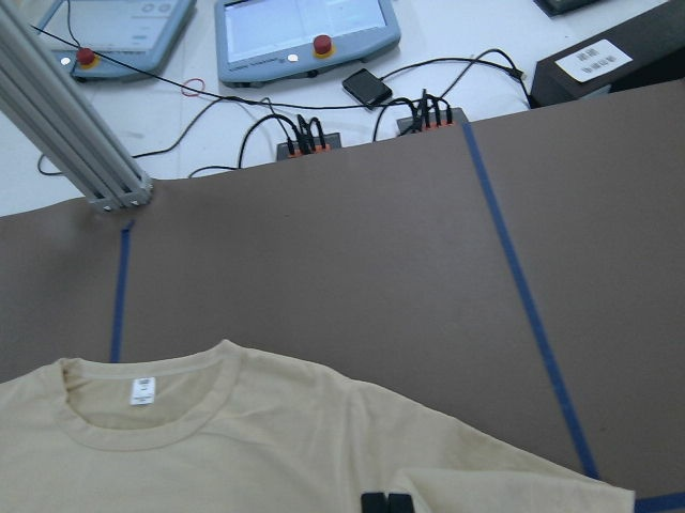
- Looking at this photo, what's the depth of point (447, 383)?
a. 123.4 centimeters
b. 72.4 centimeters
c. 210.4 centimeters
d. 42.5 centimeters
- d.
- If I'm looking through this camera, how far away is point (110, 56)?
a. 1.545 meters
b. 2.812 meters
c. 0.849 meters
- c.
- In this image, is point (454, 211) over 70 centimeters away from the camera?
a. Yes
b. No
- b.
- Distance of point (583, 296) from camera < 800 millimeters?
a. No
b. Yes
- b.
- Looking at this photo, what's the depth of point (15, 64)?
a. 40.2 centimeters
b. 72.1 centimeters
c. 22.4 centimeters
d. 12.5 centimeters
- a.
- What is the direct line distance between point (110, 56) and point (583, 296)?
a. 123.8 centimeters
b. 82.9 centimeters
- b.
